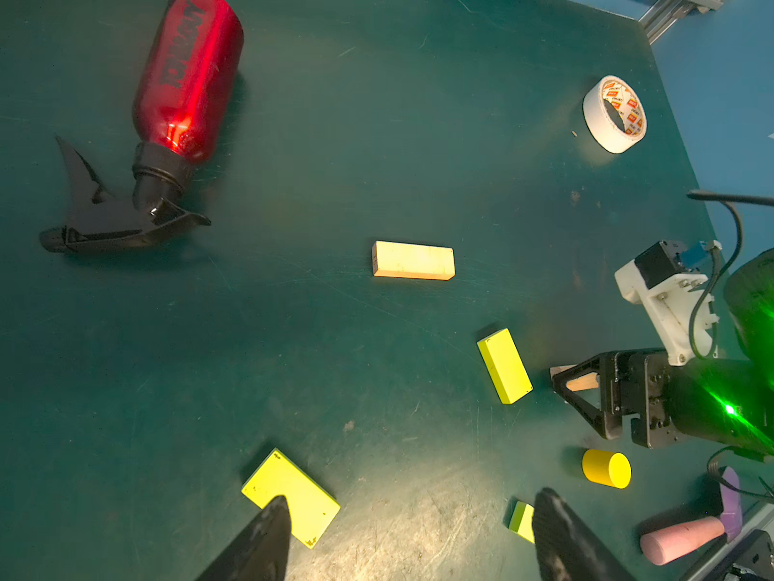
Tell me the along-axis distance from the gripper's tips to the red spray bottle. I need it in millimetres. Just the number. 196
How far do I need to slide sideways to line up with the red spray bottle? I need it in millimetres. left by 141
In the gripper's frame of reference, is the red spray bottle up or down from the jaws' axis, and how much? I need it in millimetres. up by 125
